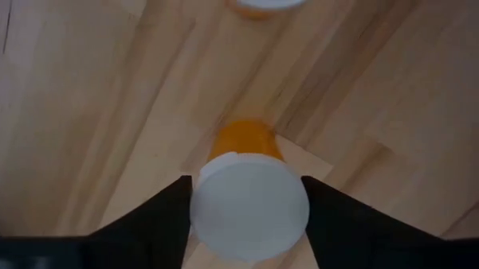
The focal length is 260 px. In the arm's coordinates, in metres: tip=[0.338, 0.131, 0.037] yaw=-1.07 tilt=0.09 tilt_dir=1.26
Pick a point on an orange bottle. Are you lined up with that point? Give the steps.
Orange bottle: at (243, 172)
Where the gripper would land: (249, 190)
Gap right in the picture ≈ -0.004 m
Gap up in the picture ≈ 0.016 m
Picture right, in the arm's axes = (cos(yaw), sin(yaw)) = (cos(-1.07), sin(-1.07)) = (0.480, -0.877)
Picture up, in the arm's axes = (-sin(yaw), cos(yaw)) = (0.877, 0.480)
Move = gap right · picture right + gap up · picture up = -0.004 · (0.480, -0.877) + 0.016 · (0.877, 0.480) = (0.012, 0.011) m
New position = tip + move = (0.338, 0.131) + (0.012, 0.011) = (0.350, 0.142) m
Length of the move = √(0.012² + 0.011²) = 0.016 m
Lined up (within 0.02 m)? 0.016 < 0.02, so yes
